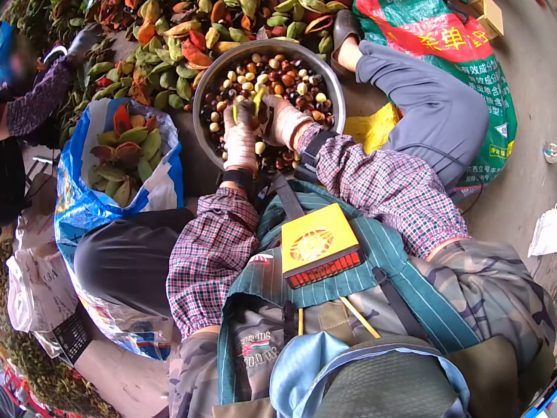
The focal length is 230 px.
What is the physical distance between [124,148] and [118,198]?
123 mm

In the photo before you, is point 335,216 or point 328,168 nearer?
point 335,216

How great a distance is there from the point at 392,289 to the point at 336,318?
0.186 ft

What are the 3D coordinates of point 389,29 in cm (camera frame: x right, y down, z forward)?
(27.0, -44.7, 39.0)

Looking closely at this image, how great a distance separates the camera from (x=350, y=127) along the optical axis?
575 millimetres

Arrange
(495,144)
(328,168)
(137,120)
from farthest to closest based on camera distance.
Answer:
(137,120)
(495,144)
(328,168)

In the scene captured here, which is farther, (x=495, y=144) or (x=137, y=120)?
(x=137, y=120)

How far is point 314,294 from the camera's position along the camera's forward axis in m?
0.216

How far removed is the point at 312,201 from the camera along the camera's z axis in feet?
1.153

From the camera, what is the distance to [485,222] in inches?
22.34

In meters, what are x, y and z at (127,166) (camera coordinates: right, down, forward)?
(-0.383, -0.105, 0.484)

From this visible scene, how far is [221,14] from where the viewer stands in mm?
422

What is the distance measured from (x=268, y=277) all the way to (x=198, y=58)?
1.655ft

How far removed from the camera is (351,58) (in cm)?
46.1

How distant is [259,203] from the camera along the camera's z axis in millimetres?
428

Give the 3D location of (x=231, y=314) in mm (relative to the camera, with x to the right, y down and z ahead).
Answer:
(-55, 122, 243)

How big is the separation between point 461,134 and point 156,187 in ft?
1.677

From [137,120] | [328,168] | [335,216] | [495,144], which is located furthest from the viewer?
[137,120]

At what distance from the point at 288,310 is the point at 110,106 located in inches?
26.08

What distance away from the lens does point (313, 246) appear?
0.830ft

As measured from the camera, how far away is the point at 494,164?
397 millimetres

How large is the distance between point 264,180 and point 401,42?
50.9cm

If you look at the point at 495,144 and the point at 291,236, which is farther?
the point at 495,144
